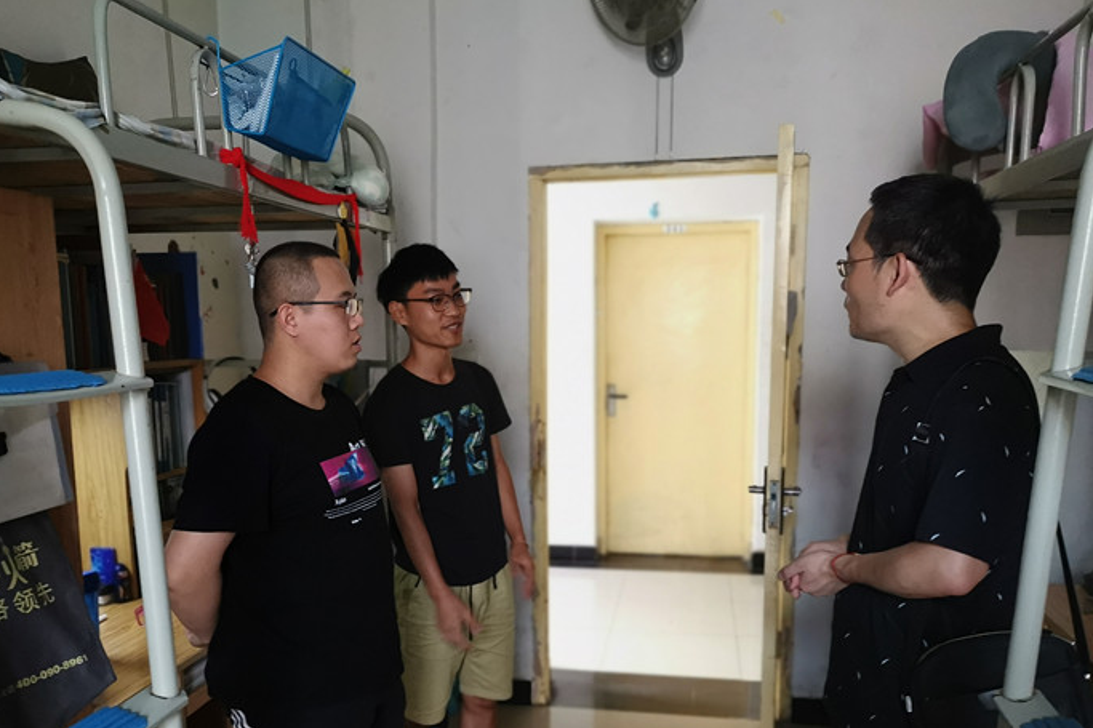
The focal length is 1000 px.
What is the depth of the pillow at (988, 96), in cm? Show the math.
Opposite edges: (996, 31), (996, 150)
True size ≈ 34.0 cm
Size in pixels = 150 − 31 = 119 px
Depth = focal length × true size / size in pixels = 1000 × 34.0 / 119 = 285.7 cm
